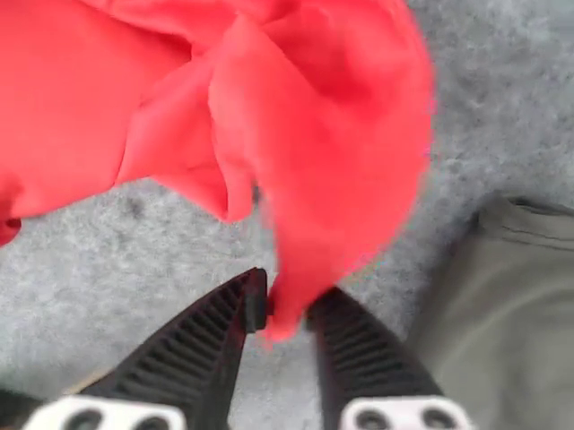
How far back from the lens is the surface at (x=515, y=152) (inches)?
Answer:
7.7 in
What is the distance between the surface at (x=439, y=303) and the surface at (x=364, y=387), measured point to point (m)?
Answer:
0.133 m
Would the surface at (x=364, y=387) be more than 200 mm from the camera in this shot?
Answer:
no
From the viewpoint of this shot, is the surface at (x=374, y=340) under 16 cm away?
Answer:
yes
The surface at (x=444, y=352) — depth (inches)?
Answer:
8.6 in
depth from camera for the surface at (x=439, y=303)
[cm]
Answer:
20.4 cm
